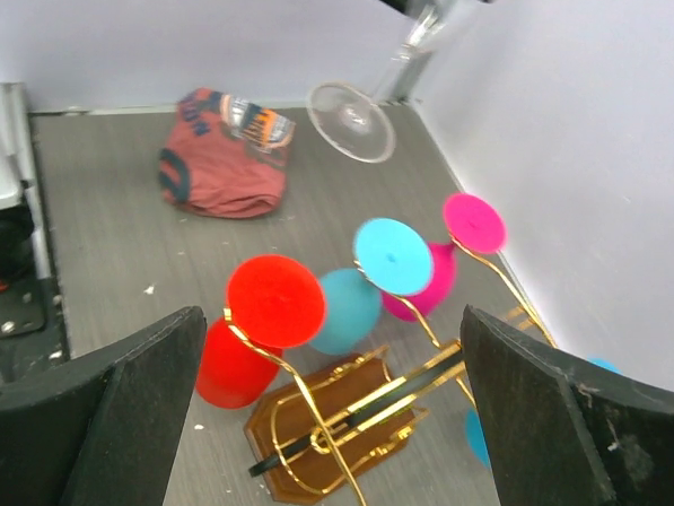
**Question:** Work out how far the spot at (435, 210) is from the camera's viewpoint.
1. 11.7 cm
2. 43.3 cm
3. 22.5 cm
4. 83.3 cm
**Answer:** 4.

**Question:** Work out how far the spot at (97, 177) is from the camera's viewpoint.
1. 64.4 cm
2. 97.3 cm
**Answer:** 1.

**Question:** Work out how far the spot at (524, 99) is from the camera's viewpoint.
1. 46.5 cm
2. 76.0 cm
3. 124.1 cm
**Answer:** 2.

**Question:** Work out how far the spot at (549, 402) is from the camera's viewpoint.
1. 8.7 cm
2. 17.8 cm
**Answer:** 1.

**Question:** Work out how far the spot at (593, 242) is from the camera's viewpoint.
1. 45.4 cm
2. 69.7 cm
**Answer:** 2.

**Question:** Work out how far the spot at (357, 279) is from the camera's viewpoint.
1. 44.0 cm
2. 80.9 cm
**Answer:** 1.

